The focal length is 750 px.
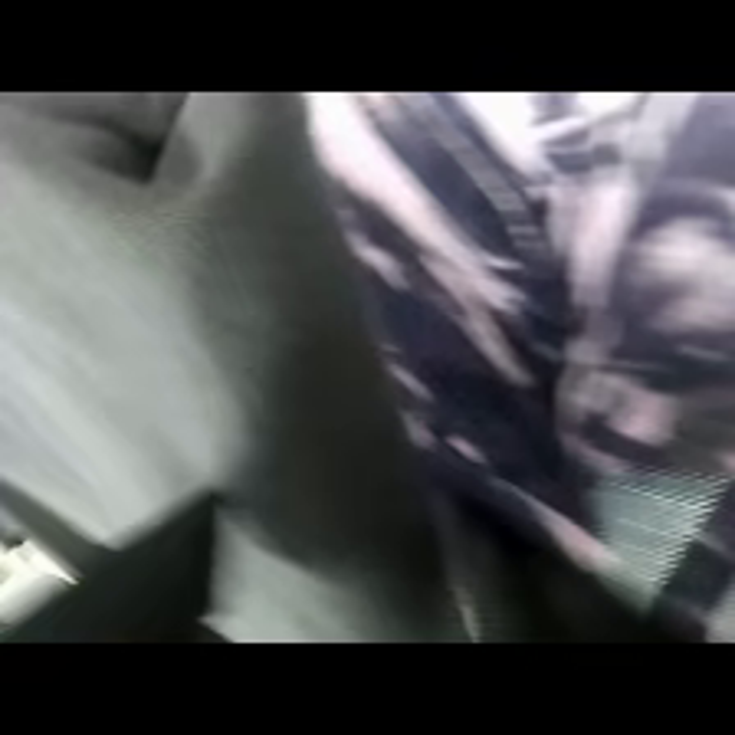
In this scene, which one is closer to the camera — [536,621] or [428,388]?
[536,621]

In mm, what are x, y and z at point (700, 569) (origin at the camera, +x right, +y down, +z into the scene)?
(80, 34, 159)

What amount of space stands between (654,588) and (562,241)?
9.0cm

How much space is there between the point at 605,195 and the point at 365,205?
0.06 metres

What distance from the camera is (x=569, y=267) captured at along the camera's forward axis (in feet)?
0.45

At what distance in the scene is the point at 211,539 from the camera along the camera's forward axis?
0.502ft

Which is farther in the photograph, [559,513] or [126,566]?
[559,513]

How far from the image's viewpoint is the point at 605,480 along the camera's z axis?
164 millimetres

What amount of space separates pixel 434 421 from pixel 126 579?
0.10 meters

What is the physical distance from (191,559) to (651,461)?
0.303ft

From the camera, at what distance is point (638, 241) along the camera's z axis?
0.12 meters

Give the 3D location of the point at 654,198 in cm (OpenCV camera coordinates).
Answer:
(5.2, -3.2, 11.6)

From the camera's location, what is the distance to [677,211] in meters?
0.12

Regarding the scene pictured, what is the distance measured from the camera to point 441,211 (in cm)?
15.0

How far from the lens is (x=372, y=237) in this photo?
0.559 ft

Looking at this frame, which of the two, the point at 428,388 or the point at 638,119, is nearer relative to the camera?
the point at 638,119

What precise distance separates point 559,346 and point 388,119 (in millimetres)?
55

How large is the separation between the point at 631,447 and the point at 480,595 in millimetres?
43

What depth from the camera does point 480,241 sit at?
0.483 ft

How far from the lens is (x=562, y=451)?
16.9cm

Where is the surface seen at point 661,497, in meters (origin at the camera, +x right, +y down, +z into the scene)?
(0.070, 0.018, 0.155)
